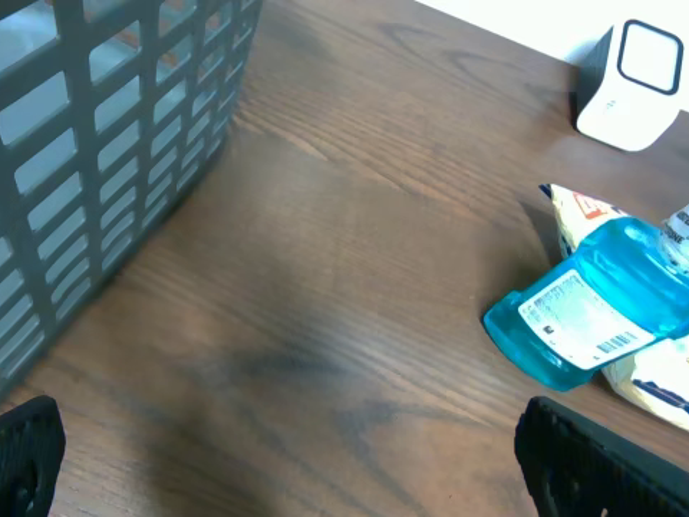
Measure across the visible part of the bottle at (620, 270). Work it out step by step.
Actual size ≈ 7.2 cm
Edge pixels: (600, 227), (654, 342)
Size in the image = √((654 - 600)² + (342 - 227)²) = 127 px
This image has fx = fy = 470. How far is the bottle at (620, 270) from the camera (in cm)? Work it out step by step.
Distance = focal length × actual size / size in the image = 470 × 7.2 / 127 = 26.6 cm
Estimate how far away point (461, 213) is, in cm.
41.4
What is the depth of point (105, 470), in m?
0.25
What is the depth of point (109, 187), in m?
0.28
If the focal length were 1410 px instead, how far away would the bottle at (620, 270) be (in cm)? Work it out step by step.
Distance = focal length × actual size / size in the image = 1410 × 7.2 / 127 = 79.9 cm
